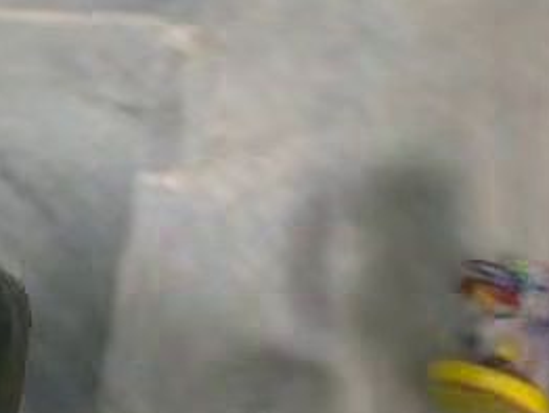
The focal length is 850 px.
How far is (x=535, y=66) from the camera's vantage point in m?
0.673

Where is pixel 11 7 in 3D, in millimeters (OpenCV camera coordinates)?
(-204, -154, 659)

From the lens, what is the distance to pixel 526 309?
634mm

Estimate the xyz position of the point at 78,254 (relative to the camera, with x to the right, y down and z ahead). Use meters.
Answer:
(-0.148, 0.036, 0.636)

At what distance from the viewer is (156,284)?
2.090 ft

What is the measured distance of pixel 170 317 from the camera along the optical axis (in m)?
0.635

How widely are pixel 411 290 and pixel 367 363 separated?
6.4 cm

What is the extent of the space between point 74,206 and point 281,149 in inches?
6.41

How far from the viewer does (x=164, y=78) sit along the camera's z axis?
2.158 ft

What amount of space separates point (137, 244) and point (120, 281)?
0.102 feet

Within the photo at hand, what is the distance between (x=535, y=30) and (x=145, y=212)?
0.330 metres

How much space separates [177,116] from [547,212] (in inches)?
11.38

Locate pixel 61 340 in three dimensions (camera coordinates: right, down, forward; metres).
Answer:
(-0.160, 0.100, 0.627)

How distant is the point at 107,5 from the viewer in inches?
26.11

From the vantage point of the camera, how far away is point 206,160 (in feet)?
2.139

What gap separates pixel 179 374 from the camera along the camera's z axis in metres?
0.629

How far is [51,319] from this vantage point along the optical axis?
2.062 feet

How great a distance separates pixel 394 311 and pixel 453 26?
224 mm
